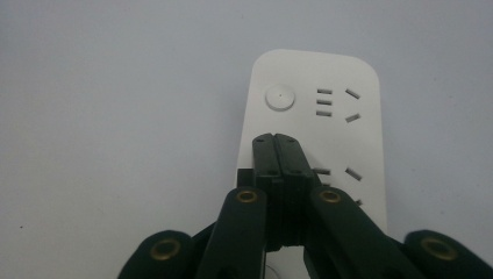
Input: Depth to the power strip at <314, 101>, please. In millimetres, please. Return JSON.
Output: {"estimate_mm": 125}
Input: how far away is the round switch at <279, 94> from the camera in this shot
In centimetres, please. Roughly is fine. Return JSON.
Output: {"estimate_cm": 13}
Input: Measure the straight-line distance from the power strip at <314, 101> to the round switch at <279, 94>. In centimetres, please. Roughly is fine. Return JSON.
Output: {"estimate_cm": 2}
